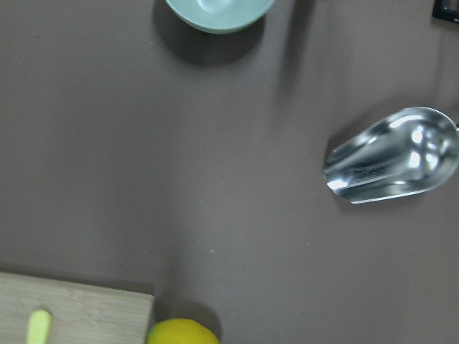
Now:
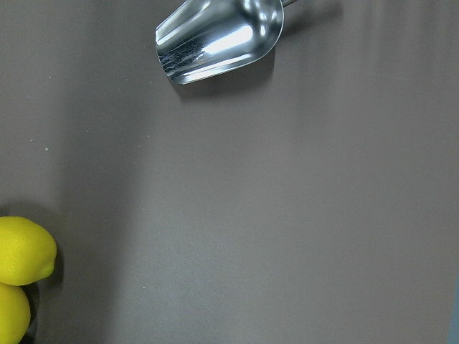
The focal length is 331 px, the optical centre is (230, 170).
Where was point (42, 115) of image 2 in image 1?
[211, 218]
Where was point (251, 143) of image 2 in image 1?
[397, 256]
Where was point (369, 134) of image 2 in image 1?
out of view
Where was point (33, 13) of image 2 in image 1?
[211, 122]
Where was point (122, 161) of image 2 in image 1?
[279, 265]
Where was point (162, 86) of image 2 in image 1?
[323, 196]
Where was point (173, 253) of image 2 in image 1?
out of view
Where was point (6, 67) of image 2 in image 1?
[182, 171]
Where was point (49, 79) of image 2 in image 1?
[220, 184]
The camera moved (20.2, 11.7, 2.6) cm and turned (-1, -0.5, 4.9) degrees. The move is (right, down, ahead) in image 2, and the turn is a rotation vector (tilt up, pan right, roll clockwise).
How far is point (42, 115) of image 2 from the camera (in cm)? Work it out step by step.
In image 1: (211, 218)
Lens distortion: small
With the camera's turn undone = (211, 218) rotated by (1, 0.5, -4.9) degrees = (218, 213)
Shift in x = 218 - 42 = 176 px
Pixels from centre = 218 - 230 = -12 px
Depth = (focal length · move right - pixels from centre · move ahead) / shift = (331 · 20.2 - (-12) · 2.6) / 176 = (6686.2 - (-31.2)) / 176 = 6717.4 / 176 = 38.2 cm
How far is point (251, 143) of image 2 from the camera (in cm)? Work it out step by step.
In image 1: (397, 256)
Lens distortion: small
With the camera's turn undone = (397, 256) rotated by (1, 0.5, -4.9) degrees = (406, 236)
Shift in x = 406 - 251 = 155 px
Pixels from centre = 406 - 230 = 176 px
Depth = (focal length · move right - pixels from centre · move ahead) / shift = (331 · 20.2 - 176 · 2.6) / 155 = (6686.2 - 457.6) / 155 = 6228.6 / 155 = 40.2 cm
